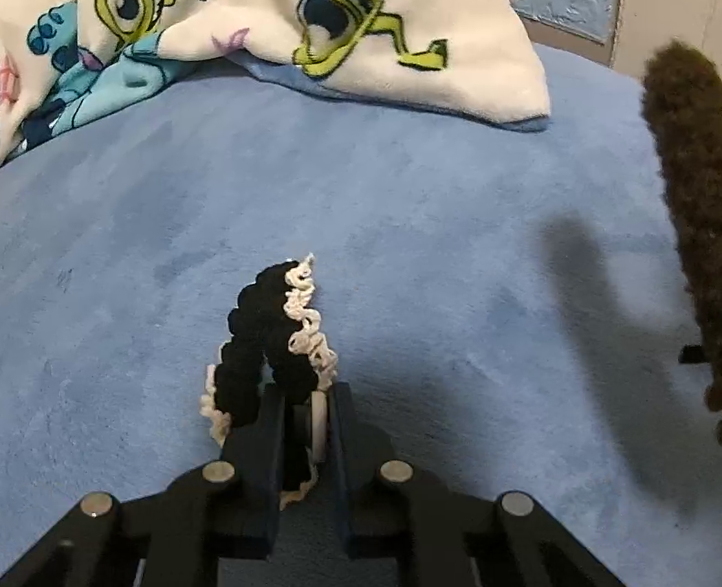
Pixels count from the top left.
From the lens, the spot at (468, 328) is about 14.3 cm away.
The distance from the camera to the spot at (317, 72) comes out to 23.2 cm.
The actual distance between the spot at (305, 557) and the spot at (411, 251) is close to 12.2 cm.
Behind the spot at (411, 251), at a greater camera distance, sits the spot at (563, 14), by 21.8 cm.
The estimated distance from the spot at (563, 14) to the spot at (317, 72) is 40.8 cm.
